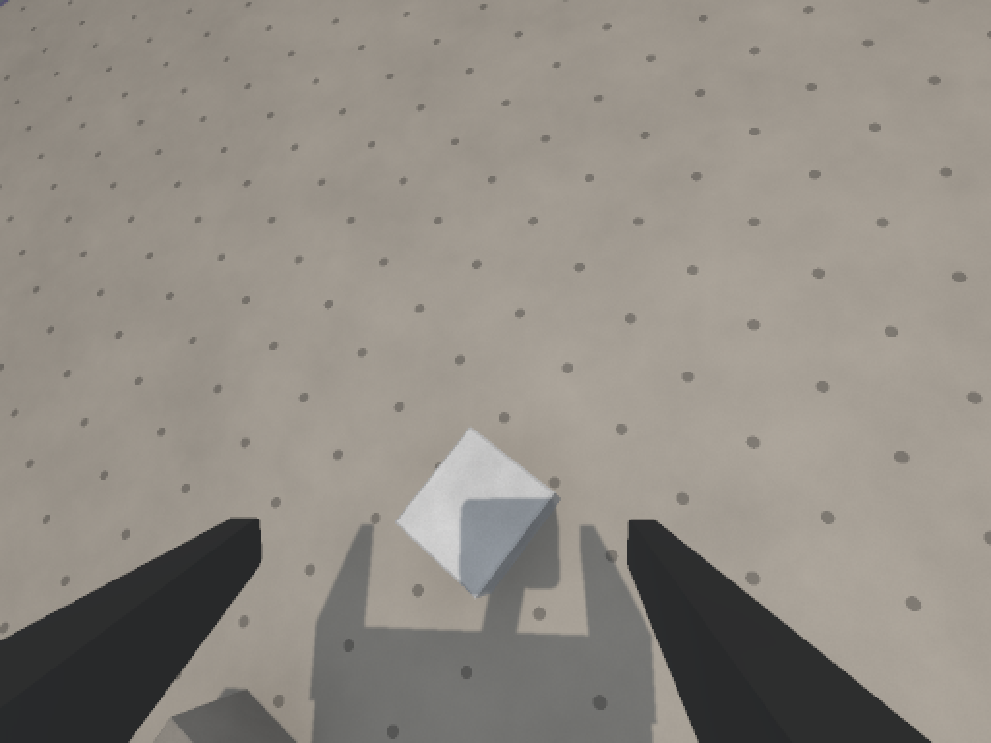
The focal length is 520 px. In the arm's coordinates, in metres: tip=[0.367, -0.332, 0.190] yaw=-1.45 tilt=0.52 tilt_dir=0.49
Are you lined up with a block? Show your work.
Block: at (477, 513)
Where the gripper would land: (508, 544)
Gap right in the picture ≈ -0.014 m
Gap up in the picture ≈ 0.014 m
Picture right, in the arm's axes = (cos(yaw), sin(yaw)) = (cos(-1.45), sin(-1.45)) = (0.121, -0.993)
Picture up, in the arm's axes = (-sin(yaw), cos(yaw)) = (0.993, 0.121)
Move = gap right × picture right + gap up × picture up = -0.014 × (0.121, -0.993) + 0.014 × (0.993, 0.121) = (0.012, 0.016) m
New position = tip + move = (0.367, -0.332) + (0.012, 0.016) = (0.379, -0.316) m
Length of the move = √(0.012² + 0.016²) = 0.02000 m
Lined up (within 0.02 m)? 0.02000 ≥ 0.02, so no
